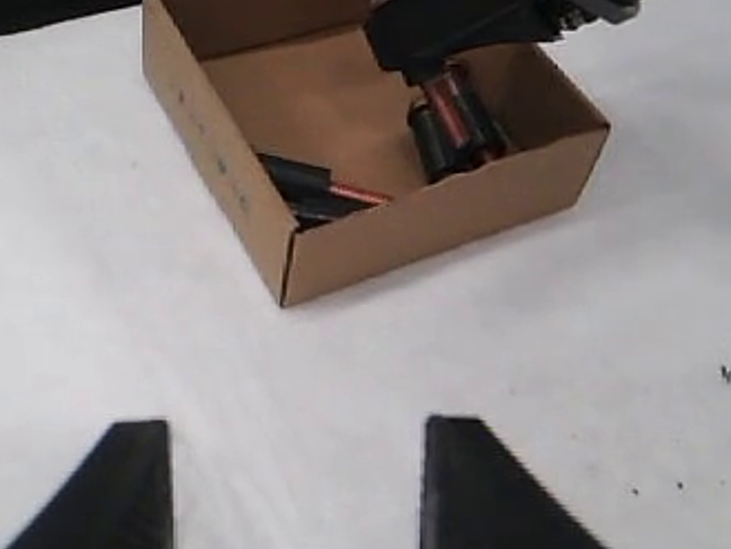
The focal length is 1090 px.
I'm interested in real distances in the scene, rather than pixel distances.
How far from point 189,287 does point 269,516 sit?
102mm

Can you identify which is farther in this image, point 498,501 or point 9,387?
point 9,387

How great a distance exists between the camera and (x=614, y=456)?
0.419 m

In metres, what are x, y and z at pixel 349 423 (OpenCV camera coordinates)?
(-0.006, 0.055, 0.411)

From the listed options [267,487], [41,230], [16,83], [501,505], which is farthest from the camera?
[16,83]

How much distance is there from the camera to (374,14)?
0.421 meters

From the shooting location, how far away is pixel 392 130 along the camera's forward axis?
0.508 m

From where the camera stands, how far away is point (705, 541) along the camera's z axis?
40.3 cm

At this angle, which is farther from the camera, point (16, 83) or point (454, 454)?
point (16, 83)

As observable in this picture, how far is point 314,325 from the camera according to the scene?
43.6cm

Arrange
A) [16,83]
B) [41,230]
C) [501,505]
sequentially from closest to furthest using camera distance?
1. [501,505]
2. [41,230]
3. [16,83]

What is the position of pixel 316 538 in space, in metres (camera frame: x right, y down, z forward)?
(-0.017, 0.090, 0.381)

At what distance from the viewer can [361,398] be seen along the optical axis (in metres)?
0.418

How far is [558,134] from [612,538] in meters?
0.174

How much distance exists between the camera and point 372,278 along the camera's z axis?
45.5 centimetres

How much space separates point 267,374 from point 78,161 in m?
0.136

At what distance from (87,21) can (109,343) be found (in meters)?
0.193

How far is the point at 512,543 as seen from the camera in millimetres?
91

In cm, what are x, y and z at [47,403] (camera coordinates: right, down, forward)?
(-11.6, 4.7, 39.7)

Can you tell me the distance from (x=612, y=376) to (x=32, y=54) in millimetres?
300

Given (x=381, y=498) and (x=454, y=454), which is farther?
(x=381, y=498)

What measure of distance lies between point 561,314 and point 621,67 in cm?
16.7

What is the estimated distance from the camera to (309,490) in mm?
392
